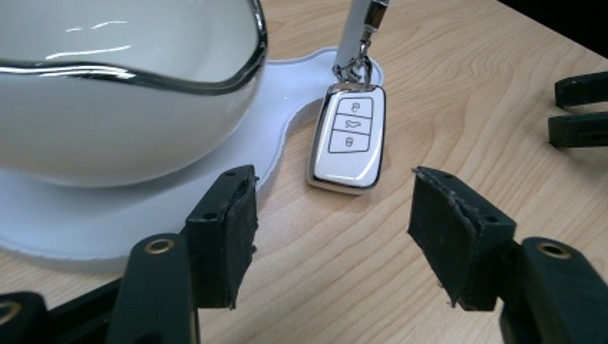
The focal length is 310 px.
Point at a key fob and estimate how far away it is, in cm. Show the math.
Location: (344, 162)
Opposite edges: (315, 131), (382, 142)
Size in pixels = sqrt((382 - 315)^2 + (142 - 131)^2) = 68 px
Actual size ≈ 3.8 cm
Distance from the camera = focal length * actual size / size in pixels = 310 * 3.8 / 68 = 17.3 cm
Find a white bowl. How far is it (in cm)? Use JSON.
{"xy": [129, 75], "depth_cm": 8.9}
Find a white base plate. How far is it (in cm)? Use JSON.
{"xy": [72, 228], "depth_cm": 13.5}
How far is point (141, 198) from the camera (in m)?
0.148
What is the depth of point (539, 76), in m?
0.300
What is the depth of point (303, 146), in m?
0.200
